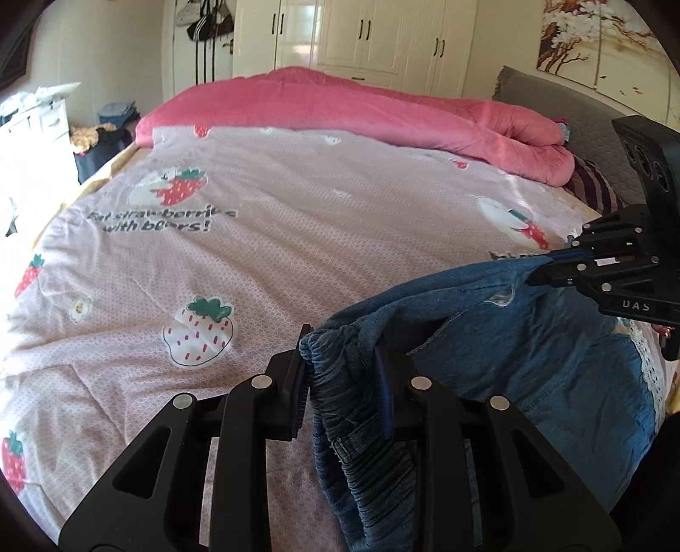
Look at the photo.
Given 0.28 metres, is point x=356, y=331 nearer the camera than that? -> Yep
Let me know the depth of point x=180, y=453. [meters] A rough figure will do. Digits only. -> 0.04
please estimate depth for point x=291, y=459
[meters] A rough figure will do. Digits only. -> 0.13
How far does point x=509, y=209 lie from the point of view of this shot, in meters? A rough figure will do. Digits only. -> 0.41
